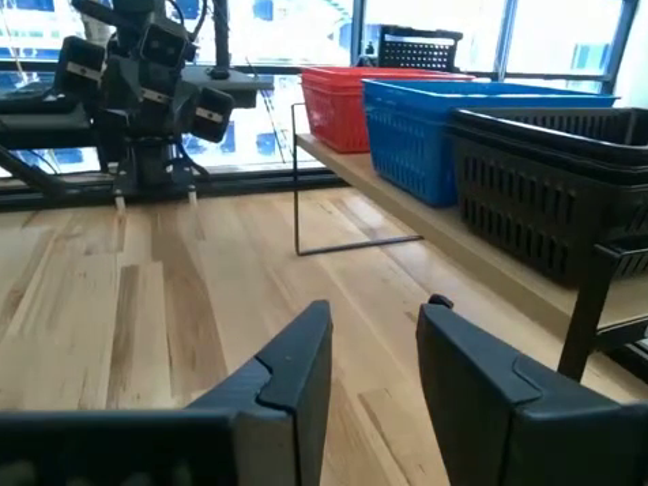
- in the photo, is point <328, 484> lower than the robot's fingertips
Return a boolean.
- true
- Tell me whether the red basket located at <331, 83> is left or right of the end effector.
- left
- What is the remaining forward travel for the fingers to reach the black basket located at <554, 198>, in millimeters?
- 86 millimeters
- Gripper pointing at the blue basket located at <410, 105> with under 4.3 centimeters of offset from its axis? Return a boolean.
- false
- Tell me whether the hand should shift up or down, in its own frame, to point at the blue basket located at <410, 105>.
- up
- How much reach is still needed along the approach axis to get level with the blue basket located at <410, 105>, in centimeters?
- 20.4 centimeters
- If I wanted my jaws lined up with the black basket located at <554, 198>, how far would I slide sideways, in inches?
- 3.3 inches right
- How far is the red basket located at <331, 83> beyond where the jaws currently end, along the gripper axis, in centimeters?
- 34.1 centimeters
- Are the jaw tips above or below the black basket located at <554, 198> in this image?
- below
